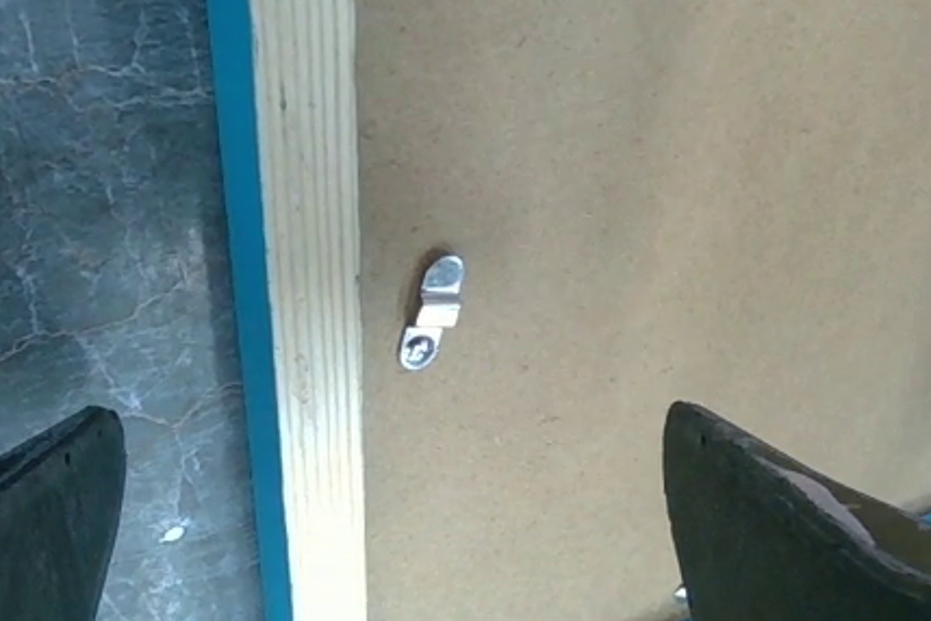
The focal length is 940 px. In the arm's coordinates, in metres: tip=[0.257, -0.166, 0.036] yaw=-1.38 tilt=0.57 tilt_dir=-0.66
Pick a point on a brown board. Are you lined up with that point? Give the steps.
Brown board: at (830, 57)
Spot straight below the gripper: (363, 394)
Offset right in the picture: about 0.104 m
Offset up in the picture: about 0.042 m
Picture right, in the arm's axes = (cos(yaw), sin(yaw)) = (cos(-1.38), sin(-1.38)) = (0.190, -0.982)
Picture up, in the arm's axes = (-sin(yaw), cos(yaw)) = (0.982, 0.190)
Move = offset right * picture right + offset up * picture up = 0.104 * (0.190, -0.982) + 0.042 * (0.982, 0.190) = (0.061, -0.094) m
New position = tip + move = (0.257, -0.166) + (0.061, -0.094) = (0.318, -0.260) m
Length of the move = sqrt(0.061^2 + (-0.094)^2) = 0.112 m
Lined up (within 0.02 m)? 0.112 >= 0.02, so no
